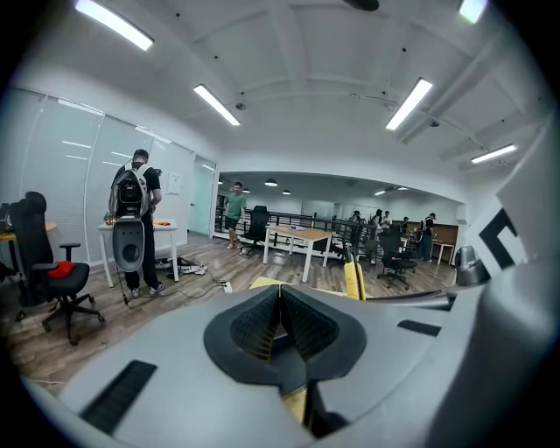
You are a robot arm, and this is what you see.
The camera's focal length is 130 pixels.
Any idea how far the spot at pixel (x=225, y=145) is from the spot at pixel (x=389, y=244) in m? 5.07
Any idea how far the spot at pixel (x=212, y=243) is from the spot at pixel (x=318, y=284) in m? 2.81
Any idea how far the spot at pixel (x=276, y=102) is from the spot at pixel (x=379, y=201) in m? 4.56
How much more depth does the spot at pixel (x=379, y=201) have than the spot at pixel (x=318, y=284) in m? 2.25
